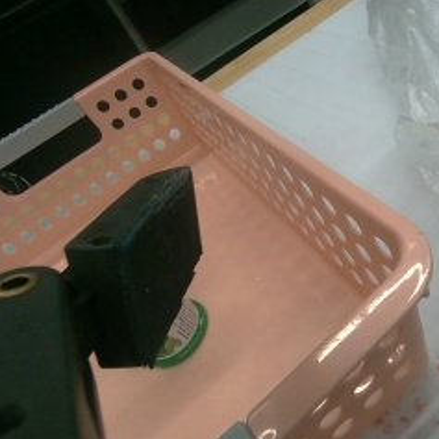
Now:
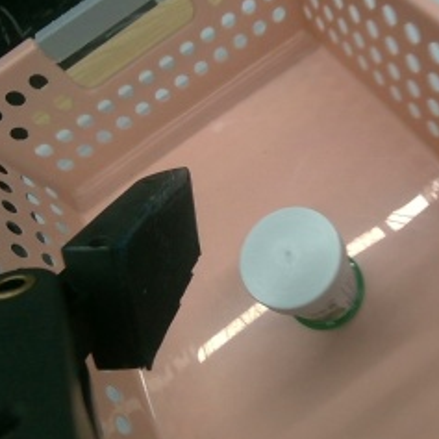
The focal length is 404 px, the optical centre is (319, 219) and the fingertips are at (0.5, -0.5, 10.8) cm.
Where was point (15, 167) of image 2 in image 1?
out of view
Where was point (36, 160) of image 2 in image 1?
out of view
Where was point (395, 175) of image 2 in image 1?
[254, 246]
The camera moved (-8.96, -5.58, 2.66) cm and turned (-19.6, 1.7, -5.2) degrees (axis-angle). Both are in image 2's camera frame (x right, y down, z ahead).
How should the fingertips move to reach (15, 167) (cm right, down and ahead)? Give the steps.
Same point in image 1: out of view, so can't triangulate
Estimated depth ≈ 22.9 cm
Right of the camera ≈ -17.4 cm
Down from the camera ≈ -3.0 cm
From the fingertips = (right, down, depth) - fingertips = (-17.4, -3.0, 22.9) - (0.5, -0.5, 10.8) = (-17.9, -2.5, 12.1) cm
If I closed now, would that point be between the fingertips? no
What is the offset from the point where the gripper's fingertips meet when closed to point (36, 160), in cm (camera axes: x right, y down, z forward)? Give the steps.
Same point in image 1: out of view, so can't triangulate
Estimated depth ≈ 23.7 cm
Right of the camera ≈ -16.8 cm
Down from the camera ≈ -3.5 cm
From the fingertips = (right, down, depth) - fingertips = (-16.8, -3.5, 23.7) - (0.5, -0.5, 10.8) = (-17.3, -3.0, 12.9) cm
If I closed now, would that point be between the fingertips? no
